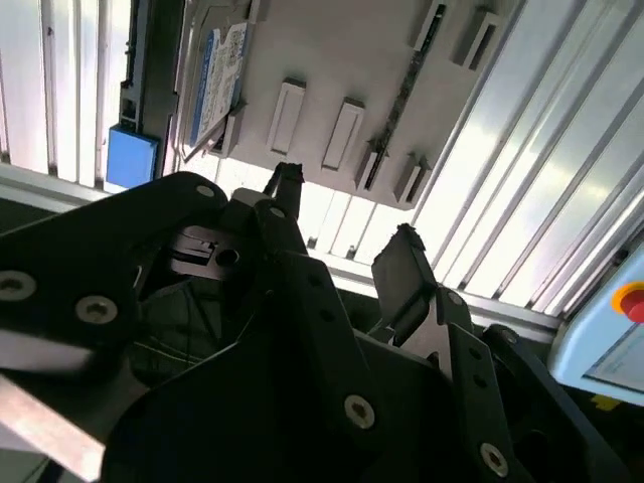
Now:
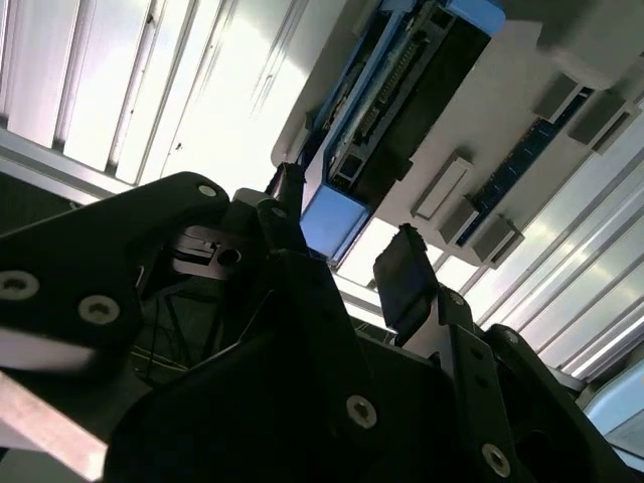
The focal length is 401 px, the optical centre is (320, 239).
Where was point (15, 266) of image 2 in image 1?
on the gripper
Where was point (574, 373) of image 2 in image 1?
[547, 310]
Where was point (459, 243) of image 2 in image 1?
[367, 187]
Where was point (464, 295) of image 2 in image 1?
hidden
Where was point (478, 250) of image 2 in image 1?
[397, 193]
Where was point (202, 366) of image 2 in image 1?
on the gripper
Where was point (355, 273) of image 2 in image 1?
hidden
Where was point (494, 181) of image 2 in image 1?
[390, 121]
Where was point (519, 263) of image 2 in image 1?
[451, 201]
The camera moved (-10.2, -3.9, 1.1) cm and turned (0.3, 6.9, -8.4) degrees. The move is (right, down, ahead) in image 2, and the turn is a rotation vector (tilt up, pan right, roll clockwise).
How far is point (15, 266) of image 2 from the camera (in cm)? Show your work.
Same point in image 1: it moves with the camera, so can't triangulate
Estimated depth ≈ 6.2 cm
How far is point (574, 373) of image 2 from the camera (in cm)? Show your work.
Same point in image 1: (547, 310)
Lens distortion: small
Corrected for the turn = (547, 310) rotated by (-0.3, -6.9, 8.4) degrees = (475, 335)
Shift in x = 475 − 574 = -99 px
Pixels from centre = 475 − 320 = 155 px
Depth = (focal length × move right − pixels from centre × move ahead) / shift = (401 × (-10.2) − 155 × 1.1) / (-99) = (-4090.2 − 170.5) / (-99) = -4260.7 / (-99) = 43.0 cm
